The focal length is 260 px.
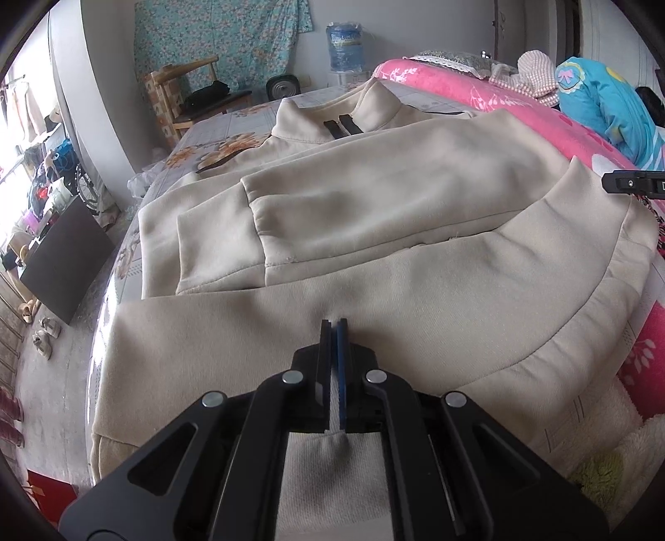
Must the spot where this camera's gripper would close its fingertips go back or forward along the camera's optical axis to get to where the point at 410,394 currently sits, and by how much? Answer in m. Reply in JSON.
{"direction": "back", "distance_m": 0.062}

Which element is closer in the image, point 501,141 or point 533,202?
point 533,202

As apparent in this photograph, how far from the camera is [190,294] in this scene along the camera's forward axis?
12.9 centimetres

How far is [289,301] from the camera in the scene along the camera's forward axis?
0.131 metres

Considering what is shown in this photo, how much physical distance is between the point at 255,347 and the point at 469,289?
116 mm

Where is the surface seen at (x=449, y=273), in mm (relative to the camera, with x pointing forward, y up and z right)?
(133, -4, 64)

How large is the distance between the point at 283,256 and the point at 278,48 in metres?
2.030

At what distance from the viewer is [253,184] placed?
20.4 cm

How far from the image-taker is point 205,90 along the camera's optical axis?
105.2 cm

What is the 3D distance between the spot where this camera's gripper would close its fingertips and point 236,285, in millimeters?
62

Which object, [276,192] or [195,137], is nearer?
[276,192]

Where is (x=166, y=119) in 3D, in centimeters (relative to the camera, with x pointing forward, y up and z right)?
(127.4, 101.2, -116.3)

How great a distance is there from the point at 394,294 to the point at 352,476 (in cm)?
9.2

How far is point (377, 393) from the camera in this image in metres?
0.072

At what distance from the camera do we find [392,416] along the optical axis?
60 millimetres

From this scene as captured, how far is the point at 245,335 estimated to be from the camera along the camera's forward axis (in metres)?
0.120

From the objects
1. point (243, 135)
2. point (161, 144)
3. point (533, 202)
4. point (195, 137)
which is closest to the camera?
point (533, 202)

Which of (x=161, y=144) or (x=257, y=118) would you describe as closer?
(x=257, y=118)

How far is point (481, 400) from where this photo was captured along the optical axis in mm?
94

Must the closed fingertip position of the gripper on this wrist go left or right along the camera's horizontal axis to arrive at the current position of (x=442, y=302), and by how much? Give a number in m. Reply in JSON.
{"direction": "right", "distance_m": 0.056}

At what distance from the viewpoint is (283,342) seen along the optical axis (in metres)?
0.119

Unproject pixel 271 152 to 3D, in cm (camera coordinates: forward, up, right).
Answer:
(28.7, 13.8, -7.7)

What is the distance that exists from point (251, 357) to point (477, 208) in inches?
6.77

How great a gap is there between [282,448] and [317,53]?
218.4cm

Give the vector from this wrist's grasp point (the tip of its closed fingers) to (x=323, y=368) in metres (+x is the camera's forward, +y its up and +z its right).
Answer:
(-0.045, -0.002, -0.004)

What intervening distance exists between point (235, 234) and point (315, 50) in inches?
81.07

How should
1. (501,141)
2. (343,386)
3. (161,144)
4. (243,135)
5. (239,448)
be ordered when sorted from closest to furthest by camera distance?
(239,448), (343,386), (501,141), (243,135), (161,144)
